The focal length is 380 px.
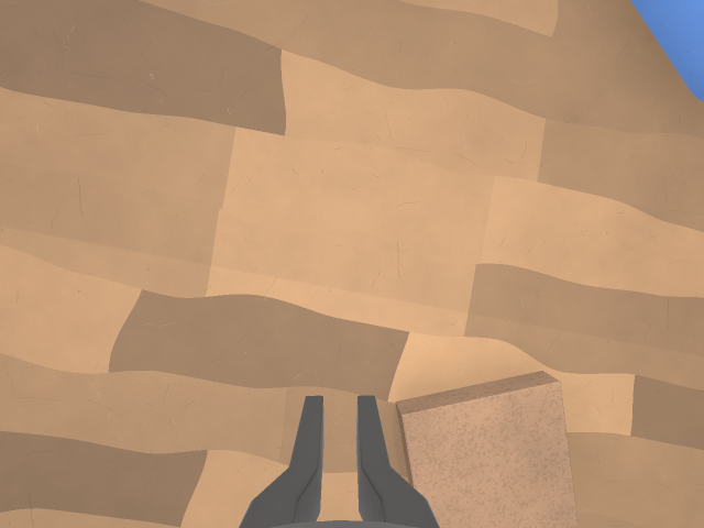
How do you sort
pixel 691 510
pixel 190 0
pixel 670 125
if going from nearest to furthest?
pixel 190 0 < pixel 670 125 < pixel 691 510

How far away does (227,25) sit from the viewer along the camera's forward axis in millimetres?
230

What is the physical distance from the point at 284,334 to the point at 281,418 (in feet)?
0.184

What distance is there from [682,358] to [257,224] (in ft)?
1.029

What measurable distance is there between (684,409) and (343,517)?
0.846 feet

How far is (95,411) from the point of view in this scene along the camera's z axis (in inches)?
9.41

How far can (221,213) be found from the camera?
0.237m

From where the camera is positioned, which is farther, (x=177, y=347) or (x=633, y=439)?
(x=633, y=439)

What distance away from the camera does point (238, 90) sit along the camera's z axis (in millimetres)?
233

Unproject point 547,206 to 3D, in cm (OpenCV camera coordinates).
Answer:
(13.2, -3.9, 25.6)

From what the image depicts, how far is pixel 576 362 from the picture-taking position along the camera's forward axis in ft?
0.875

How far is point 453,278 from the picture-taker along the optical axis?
25.4 cm

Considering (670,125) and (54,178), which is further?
(670,125)

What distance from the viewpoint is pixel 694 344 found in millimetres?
274

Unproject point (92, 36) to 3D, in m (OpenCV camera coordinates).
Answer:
(-0.152, -0.133, 0.223)

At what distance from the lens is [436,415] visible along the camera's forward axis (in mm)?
238

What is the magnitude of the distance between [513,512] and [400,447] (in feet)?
0.266
